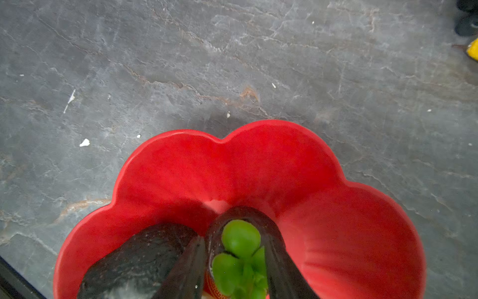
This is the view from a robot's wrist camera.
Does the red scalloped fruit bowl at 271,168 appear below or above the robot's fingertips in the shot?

Above.

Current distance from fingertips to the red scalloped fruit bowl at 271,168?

0.063 metres.

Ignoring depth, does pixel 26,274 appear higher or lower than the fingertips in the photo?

Lower.

